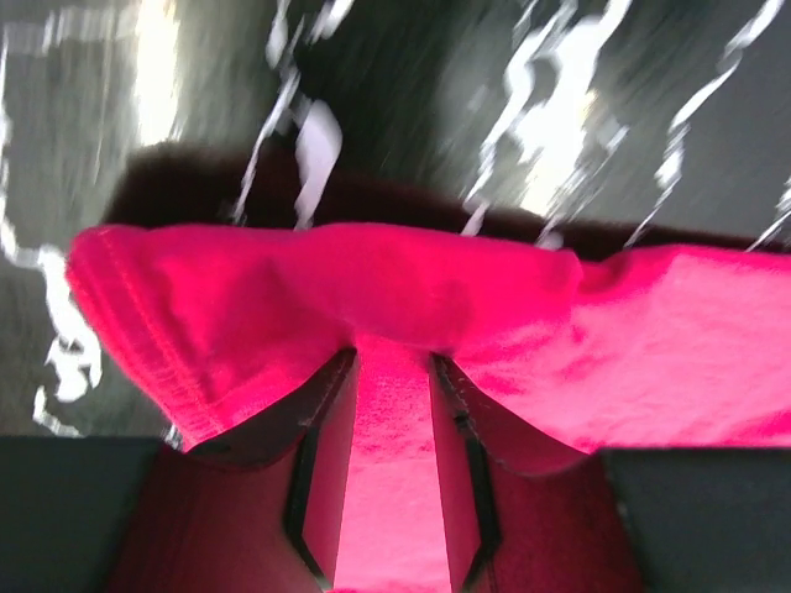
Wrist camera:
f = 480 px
1. How far does the red cloth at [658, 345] lie from the point of view of this shot in inches? Answer in a sentence.
The range from the camera to the red cloth is 6.1in.
2. how far left-right is the red cloth relative to the hand
Answer in inches. Answer in a sentence.
Lining my fingers up with the red cloth takes a sideways move of 3.4in right.
